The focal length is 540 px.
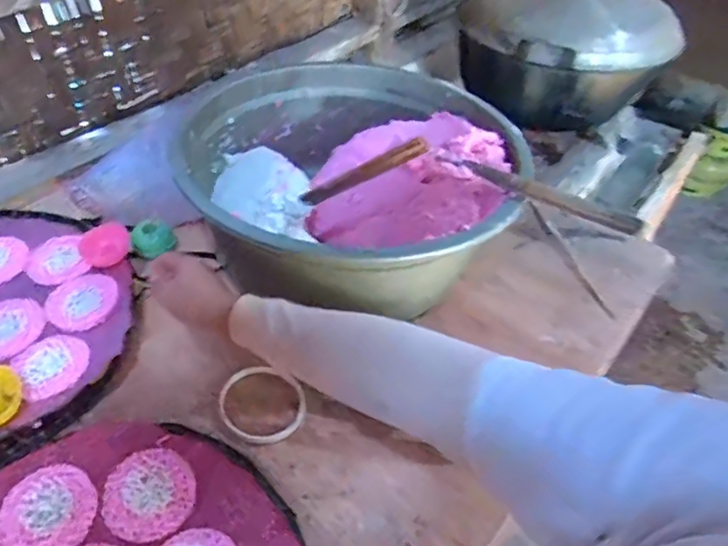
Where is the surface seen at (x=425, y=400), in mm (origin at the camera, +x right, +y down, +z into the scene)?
(41, 93, 404)

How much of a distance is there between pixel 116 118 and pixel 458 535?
3.007 feet

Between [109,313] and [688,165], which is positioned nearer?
[109,313]

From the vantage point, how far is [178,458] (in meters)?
0.492

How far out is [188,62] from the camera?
1.030 m

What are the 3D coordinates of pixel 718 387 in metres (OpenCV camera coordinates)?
(1.108, 0.363, 1.902)

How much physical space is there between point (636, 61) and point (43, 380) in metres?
1.152

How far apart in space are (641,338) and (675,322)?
0.151 metres

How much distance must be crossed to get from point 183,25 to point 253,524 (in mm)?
909

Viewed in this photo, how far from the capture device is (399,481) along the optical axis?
0.528 metres

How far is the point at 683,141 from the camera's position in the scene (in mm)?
1568

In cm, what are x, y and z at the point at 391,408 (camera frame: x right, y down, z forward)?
(1.7, 10.2, 41.3)

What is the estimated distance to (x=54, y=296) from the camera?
58.1 cm

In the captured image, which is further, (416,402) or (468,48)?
(468,48)

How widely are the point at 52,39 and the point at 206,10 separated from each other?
12.26 inches

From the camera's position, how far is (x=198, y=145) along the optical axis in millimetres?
672

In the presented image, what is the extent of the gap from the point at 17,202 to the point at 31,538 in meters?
0.523

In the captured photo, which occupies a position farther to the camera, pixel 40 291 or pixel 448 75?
pixel 448 75

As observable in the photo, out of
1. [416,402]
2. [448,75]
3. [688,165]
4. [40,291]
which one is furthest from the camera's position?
[688,165]

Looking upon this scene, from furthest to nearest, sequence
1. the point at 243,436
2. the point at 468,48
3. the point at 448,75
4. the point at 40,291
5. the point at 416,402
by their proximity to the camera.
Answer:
the point at 448,75 → the point at 468,48 → the point at 40,291 → the point at 243,436 → the point at 416,402

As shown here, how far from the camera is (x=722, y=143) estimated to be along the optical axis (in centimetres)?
220.0

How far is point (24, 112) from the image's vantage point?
829 mm

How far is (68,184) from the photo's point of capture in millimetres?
776
